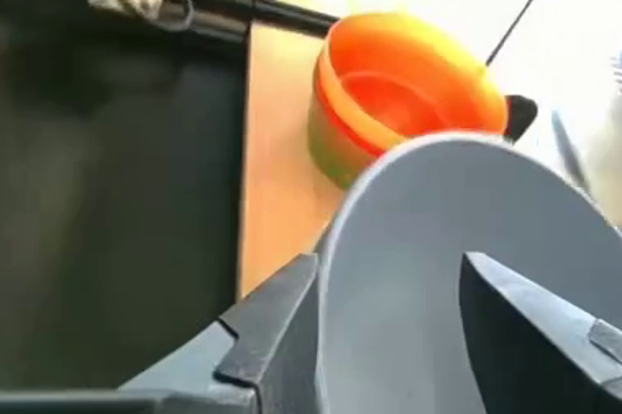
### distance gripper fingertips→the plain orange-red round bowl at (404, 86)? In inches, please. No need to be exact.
Distance is 11 inches.

